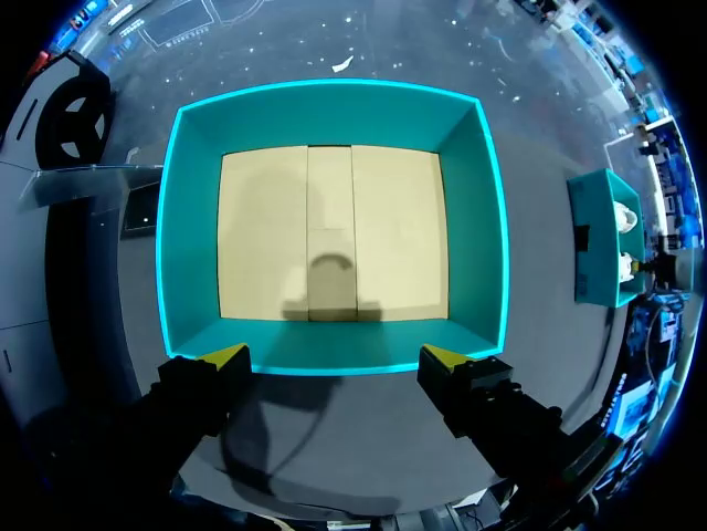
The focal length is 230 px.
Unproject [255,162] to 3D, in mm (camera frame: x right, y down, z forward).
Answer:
(-140, -160, 322)

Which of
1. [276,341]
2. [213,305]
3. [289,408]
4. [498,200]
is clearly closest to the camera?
[498,200]

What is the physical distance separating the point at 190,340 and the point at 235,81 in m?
0.463

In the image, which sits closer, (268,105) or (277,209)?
(268,105)

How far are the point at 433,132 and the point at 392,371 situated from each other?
308mm

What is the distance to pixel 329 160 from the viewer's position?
32.6 cm

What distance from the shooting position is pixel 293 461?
0.336 m

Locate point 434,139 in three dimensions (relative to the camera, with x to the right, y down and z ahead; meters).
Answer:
(0.134, -0.187, 0.297)

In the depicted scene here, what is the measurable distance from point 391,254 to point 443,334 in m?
0.134

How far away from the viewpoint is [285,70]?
12.63 inches

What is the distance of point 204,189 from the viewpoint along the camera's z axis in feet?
0.914

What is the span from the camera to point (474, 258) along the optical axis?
0.264 m

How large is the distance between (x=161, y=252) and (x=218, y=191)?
0.534ft

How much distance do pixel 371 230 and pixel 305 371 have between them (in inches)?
8.36

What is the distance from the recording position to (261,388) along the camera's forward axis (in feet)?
1.092

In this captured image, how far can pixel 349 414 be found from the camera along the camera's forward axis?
13.33 inches

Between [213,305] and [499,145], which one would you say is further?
[499,145]

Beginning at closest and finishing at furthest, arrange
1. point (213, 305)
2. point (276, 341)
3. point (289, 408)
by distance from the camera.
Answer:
point (276, 341) → point (213, 305) → point (289, 408)

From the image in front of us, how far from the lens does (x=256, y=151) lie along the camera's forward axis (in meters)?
0.321

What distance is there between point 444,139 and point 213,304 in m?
0.427

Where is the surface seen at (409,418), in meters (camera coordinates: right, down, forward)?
(0.114, 0.276, 0.343)

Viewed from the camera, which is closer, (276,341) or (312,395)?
(276,341)

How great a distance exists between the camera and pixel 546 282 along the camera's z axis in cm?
35.0
